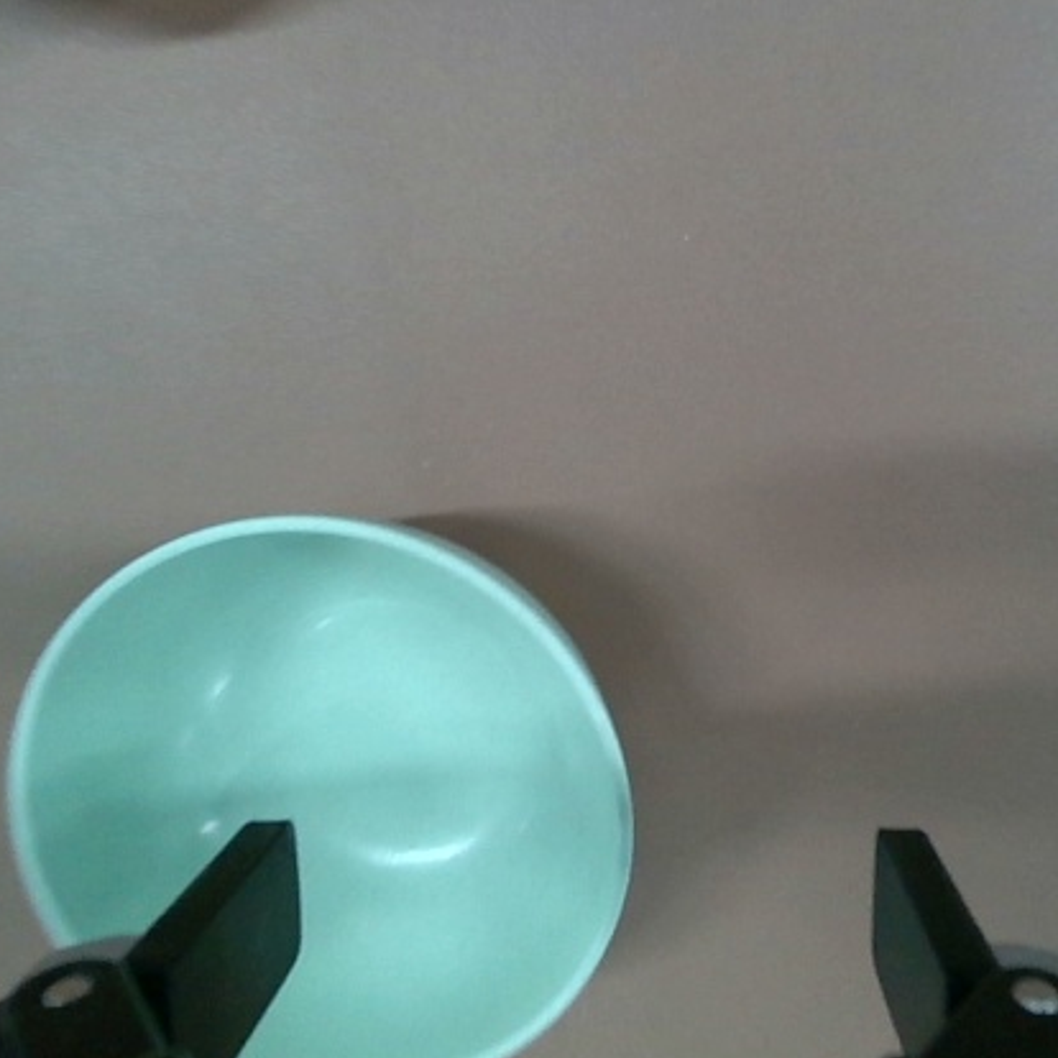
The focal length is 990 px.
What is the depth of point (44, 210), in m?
0.242
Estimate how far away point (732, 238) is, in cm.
23.9
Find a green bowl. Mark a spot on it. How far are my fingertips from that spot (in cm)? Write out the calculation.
Where the fingertips would meet: pixel (595, 849), depth ≈ 16.4 cm
Green bowl: pixel (343, 678), depth ≈ 25.8 cm
Ahead = object depth - fingertip depth = 25.8 - 16.4 = 9.4 cm
Right of the fingertips ≈ -7.2 cm
Down from the fingertips ≈ -1.0 cm
Distance = sqrt(ahead^2 + right^2 + down^2) = sqrt(9.4^2 + (-7.2)^2 + (-1.0)^2) = 11.9 cm
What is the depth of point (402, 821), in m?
0.265
